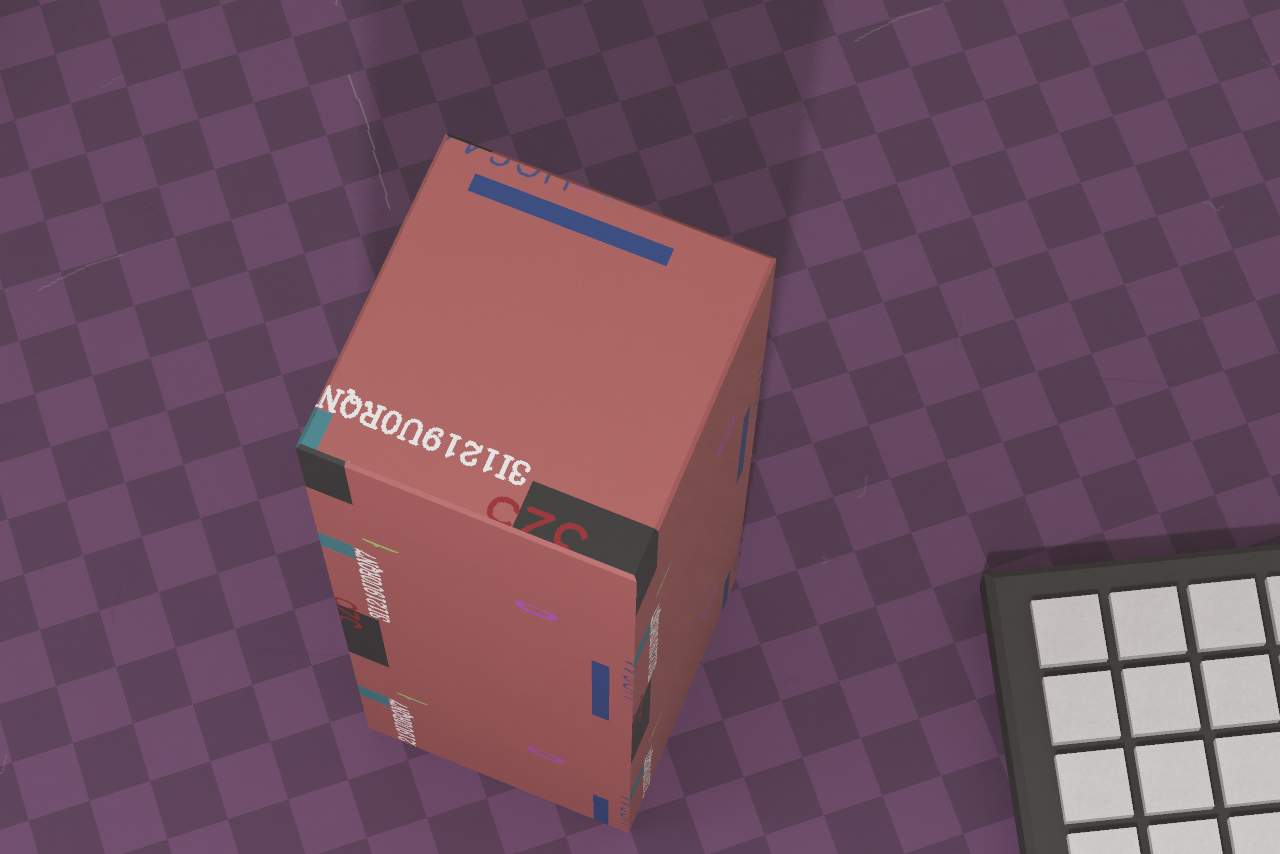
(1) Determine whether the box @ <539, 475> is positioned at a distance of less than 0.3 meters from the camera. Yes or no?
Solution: No
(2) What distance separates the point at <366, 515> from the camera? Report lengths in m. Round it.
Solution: 0.61 meters
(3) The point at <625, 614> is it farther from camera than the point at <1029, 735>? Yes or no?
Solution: No
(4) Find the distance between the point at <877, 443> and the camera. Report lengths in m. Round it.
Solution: 0.80 meters
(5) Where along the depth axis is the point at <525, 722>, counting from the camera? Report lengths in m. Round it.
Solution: 0.70 meters
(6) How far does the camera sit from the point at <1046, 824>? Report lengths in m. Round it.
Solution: 0.75 meters
